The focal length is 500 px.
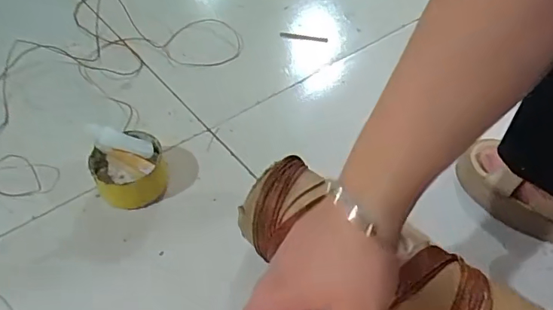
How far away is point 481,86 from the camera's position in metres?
0.307

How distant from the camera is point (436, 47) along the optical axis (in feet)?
1.030

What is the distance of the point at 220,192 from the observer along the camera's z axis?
60.0 centimetres

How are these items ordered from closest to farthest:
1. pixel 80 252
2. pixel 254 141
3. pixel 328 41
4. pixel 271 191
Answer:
pixel 271 191 → pixel 80 252 → pixel 254 141 → pixel 328 41

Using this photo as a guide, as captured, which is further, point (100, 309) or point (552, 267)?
point (552, 267)

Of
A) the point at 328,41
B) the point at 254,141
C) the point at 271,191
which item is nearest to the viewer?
the point at 271,191

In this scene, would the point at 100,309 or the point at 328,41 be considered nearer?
the point at 100,309

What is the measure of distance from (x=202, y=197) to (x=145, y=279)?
0.382 feet

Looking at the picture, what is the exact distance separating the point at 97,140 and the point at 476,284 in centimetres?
41.6

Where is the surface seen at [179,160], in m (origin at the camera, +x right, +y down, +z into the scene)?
(-0.120, 0.007, 0.619)

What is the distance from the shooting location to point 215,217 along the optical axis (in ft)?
1.897

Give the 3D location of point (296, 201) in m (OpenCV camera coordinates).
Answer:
(0.019, 0.044, 0.477)

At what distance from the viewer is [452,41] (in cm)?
30.8

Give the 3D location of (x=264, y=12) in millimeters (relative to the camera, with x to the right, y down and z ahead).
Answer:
(-22, -256, 893)

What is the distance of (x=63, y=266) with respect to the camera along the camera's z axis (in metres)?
0.529

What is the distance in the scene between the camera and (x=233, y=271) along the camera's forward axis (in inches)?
21.07

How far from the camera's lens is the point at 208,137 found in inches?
25.94

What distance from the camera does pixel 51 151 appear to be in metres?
0.618

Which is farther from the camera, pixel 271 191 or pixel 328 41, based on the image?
pixel 328 41

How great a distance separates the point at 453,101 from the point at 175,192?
374mm

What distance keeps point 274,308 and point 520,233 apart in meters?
0.389

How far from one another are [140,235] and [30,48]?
0.318 m
